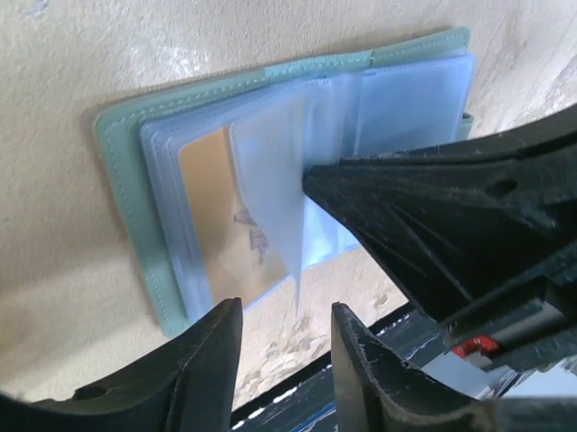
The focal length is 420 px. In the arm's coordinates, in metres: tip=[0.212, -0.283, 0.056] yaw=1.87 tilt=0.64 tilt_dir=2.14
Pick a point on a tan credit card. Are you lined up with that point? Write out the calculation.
Tan credit card: at (214, 216)
Spot straight below the gripper: (228, 245)
Offset right in the image ≈ -0.004 m
Offset up in the image ≈ 0.017 m
Image right, in the arm's axes = (cos(yaw), sin(yaw)) = (cos(1.87), sin(1.87)) = (-0.295, 0.956)
Image up, in the arm's axes = (-sin(yaw), cos(yaw)) = (-0.956, -0.295)
Move = offset right × image right + offset up × image up = -0.004 × (-0.295, 0.956) + 0.017 × (-0.956, -0.295) = (-0.015, -0.009) m
Goal = tip + move = (0.212, -0.283) + (-0.015, -0.009) = (0.197, -0.292) m
Length of the move = √((-0.015)² + (-0.009)²) = 0.017 m
Lined up (within 0.02 m)? 0.017 < 0.02, so yes
